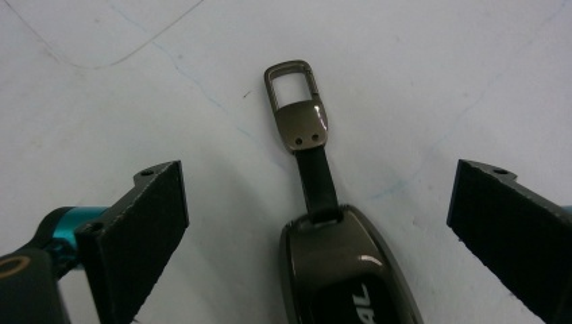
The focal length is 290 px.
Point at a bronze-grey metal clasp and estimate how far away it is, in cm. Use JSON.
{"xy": [301, 118], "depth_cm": 11.7}
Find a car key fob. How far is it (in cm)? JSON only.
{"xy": [344, 285], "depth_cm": 9.2}
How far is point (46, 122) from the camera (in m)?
0.13
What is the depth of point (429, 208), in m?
0.11
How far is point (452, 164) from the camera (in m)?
0.12
